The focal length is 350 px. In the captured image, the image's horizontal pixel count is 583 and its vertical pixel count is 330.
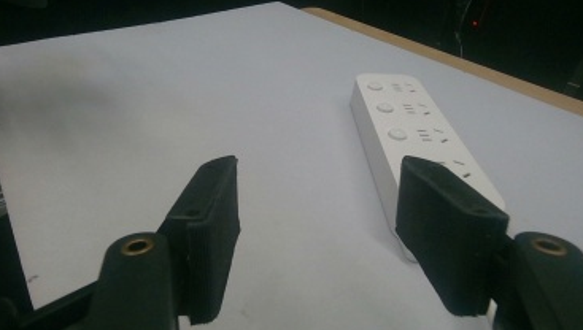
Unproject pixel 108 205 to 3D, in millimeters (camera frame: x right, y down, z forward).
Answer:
(-127, 28, 236)

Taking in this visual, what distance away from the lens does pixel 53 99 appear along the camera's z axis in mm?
339

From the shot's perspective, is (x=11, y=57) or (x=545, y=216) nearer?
(x=545, y=216)

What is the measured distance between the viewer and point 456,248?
7.4 centimetres

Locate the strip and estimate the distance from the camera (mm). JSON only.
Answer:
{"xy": [409, 129], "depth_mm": 282}

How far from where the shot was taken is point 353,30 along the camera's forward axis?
0.61m

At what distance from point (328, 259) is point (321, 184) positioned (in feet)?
0.23

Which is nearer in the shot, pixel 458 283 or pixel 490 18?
pixel 458 283

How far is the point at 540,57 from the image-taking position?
1.55 metres

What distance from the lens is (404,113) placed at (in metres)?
0.30

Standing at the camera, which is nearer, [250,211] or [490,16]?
[250,211]

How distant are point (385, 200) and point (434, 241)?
0.557 ft

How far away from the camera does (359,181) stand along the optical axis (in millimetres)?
276

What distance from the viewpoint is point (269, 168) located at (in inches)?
11.02

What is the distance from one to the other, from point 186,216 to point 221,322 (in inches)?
5.18

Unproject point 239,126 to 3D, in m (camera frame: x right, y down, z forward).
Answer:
(-0.050, -0.037, 0.325)

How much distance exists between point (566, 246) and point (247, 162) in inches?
9.28

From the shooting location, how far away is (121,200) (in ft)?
0.79
